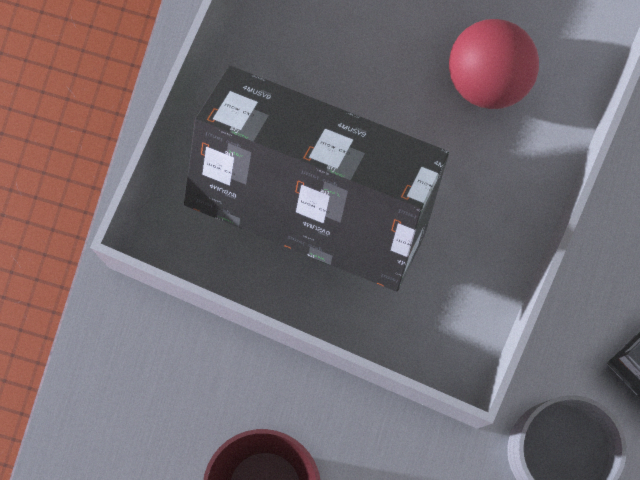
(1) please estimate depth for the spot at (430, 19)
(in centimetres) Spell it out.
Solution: one hundred forty centimetres
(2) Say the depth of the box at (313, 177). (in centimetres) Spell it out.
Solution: one hundred twenty-three centimetres
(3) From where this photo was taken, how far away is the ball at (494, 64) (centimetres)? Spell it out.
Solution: one hundred thirty-three centimetres
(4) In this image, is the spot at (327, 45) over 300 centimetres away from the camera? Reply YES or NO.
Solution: NO
